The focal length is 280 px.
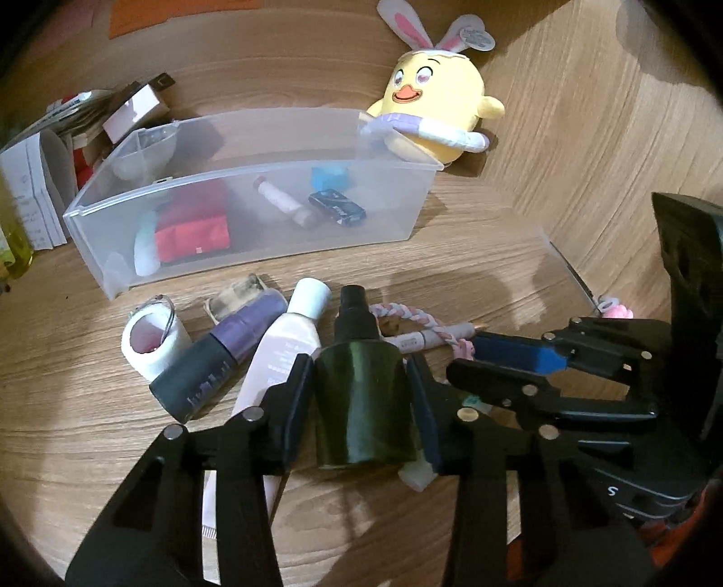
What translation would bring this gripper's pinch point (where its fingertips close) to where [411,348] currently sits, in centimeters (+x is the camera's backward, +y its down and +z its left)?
(-2.5, -0.3, -2.9)

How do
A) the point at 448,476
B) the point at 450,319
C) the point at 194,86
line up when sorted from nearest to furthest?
1. the point at 448,476
2. the point at 450,319
3. the point at 194,86

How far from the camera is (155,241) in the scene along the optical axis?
13.7 centimetres

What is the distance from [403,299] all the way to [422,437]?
0.383 ft

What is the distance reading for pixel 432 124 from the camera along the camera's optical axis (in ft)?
0.87

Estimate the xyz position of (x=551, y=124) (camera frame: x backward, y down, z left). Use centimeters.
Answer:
(-23.6, -20.8, -23.6)

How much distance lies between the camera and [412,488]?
106mm

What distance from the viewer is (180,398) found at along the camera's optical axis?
0.10 metres

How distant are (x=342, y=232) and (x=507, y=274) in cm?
15.4

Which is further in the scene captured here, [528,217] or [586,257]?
[528,217]

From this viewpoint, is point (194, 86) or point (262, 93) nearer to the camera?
point (194, 86)

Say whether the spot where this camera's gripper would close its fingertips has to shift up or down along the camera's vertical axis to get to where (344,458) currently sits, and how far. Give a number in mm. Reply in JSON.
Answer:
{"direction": "down", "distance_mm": 27}

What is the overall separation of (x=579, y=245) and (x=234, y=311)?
0.36 m

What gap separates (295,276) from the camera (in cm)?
18.8

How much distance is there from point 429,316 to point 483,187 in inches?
11.40

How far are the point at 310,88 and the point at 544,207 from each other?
0.36 metres

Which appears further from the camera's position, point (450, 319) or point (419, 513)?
point (450, 319)

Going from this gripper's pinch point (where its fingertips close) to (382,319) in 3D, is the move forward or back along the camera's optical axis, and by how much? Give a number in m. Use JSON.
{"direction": "forward", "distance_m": 0.039}

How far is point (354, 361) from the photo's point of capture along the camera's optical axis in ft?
0.36

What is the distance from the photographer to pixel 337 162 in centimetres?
15.1

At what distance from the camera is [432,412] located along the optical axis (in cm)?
7.9

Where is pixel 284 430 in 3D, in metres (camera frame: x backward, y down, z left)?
(-0.072, 0.040, 0.022)

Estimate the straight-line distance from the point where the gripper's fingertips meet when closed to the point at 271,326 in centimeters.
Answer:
5.0

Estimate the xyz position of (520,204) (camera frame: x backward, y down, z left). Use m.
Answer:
(-0.325, -0.121, -0.220)

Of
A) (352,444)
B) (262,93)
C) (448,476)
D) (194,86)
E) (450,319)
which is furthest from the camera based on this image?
(262,93)

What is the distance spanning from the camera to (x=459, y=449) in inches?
2.55

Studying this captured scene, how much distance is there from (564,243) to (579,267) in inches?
1.40
